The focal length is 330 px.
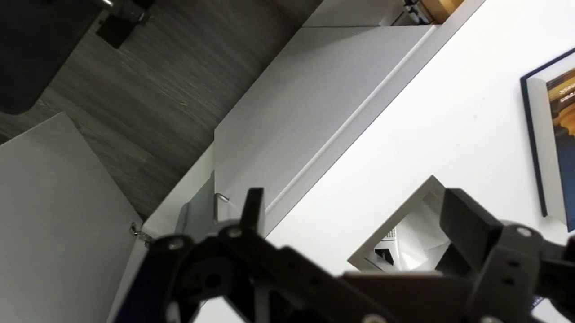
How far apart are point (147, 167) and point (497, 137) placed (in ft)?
4.06

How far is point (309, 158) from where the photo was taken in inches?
18.52

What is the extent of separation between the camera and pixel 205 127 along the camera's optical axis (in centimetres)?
131.1

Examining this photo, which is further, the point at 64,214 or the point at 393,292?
the point at 64,214

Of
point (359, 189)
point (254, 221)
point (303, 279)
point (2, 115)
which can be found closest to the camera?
point (303, 279)

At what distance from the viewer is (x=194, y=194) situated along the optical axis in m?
1.26

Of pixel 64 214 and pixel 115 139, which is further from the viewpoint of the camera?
pixel 115 139

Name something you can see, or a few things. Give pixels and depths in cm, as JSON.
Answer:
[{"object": "cupboard door", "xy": [58, 215], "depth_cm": 84.1}]

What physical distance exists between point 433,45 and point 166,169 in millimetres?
1183

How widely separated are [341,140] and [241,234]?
33.5 centimetres

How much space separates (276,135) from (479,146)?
1.121 feet

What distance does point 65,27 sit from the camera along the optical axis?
0.41m

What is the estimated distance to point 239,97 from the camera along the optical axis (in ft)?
4.22

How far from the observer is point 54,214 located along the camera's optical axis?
82.6 cm

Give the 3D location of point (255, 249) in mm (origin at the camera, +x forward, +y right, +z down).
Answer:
(103, -11, 27)

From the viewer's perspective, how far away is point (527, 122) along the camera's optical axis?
1.455 feet

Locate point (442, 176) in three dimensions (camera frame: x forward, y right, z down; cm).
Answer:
(45.0, 20.7, 1.9)

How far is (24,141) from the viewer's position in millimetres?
851
